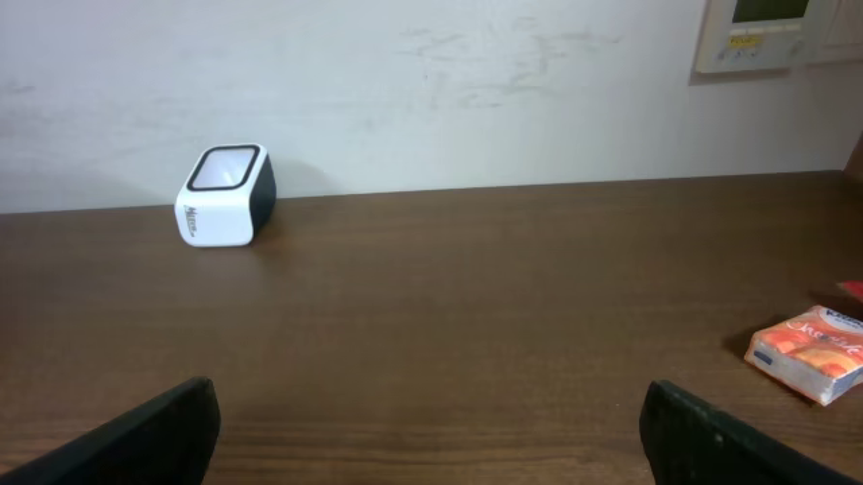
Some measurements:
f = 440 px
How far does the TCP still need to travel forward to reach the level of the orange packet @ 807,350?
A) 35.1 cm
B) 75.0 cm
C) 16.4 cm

C) 16.4 cm

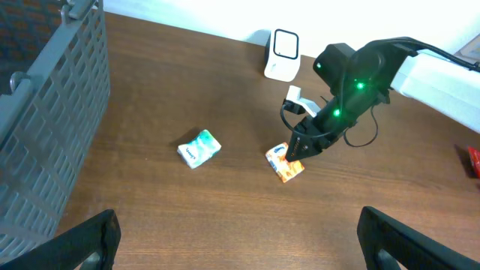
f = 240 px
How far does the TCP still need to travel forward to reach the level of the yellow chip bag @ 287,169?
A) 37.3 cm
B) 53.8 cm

A) 37.3 cm

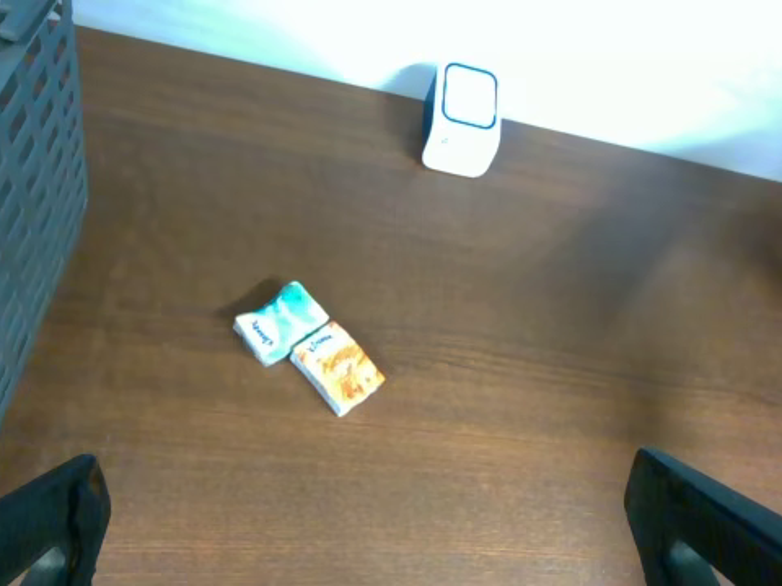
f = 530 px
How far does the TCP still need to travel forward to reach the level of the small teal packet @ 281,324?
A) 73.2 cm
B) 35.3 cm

B) 35.3 cm

